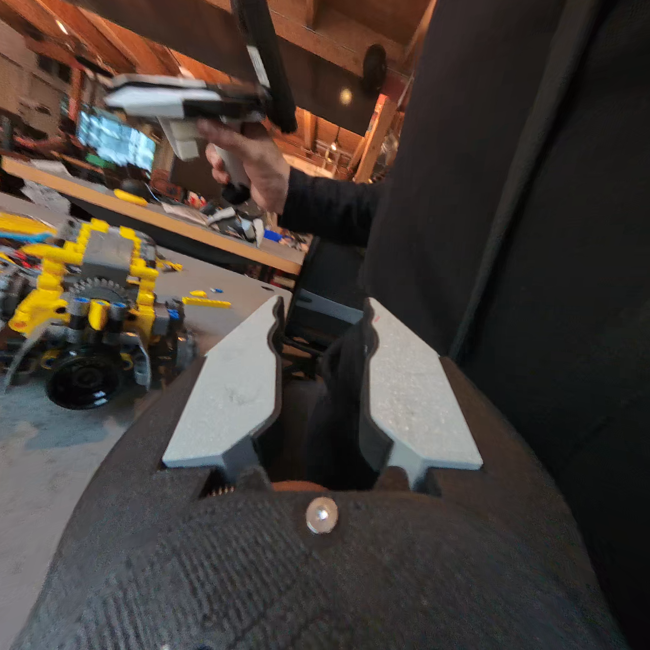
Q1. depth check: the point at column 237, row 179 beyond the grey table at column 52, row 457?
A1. yes

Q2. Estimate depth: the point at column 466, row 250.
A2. 145 millimeters

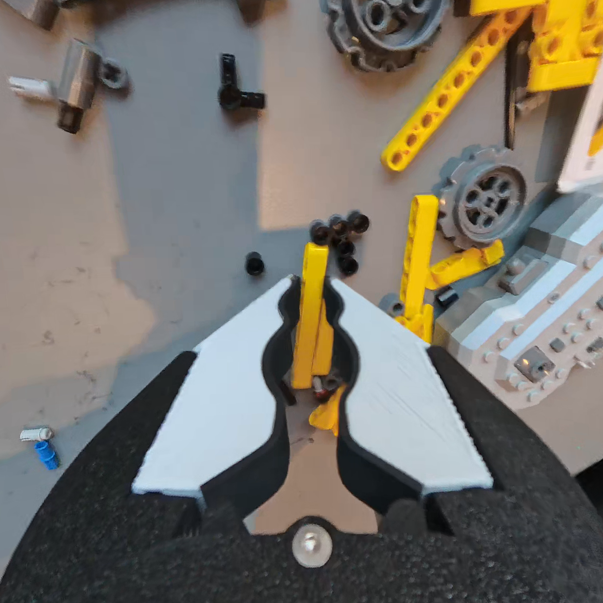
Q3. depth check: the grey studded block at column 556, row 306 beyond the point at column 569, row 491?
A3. yes

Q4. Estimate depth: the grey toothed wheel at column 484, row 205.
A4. 146 millimeters

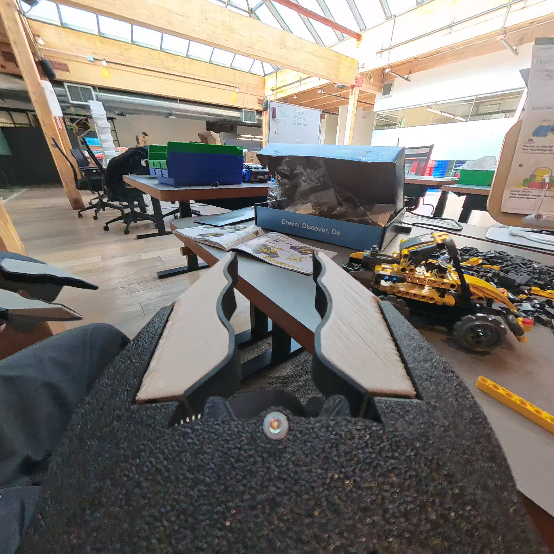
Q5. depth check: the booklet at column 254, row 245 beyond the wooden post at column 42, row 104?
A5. no

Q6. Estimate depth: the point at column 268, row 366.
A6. 1061 millimeters

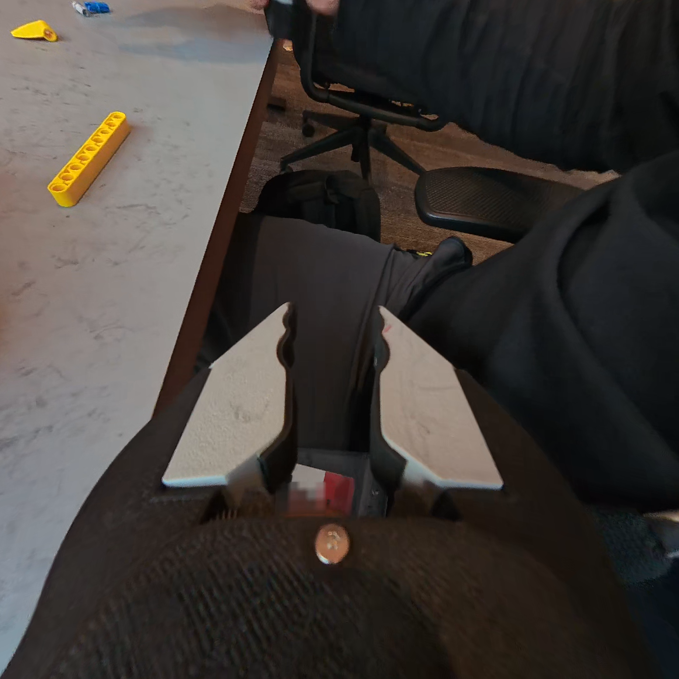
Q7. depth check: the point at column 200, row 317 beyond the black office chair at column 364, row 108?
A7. no

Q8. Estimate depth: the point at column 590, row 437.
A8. 123 millimeters

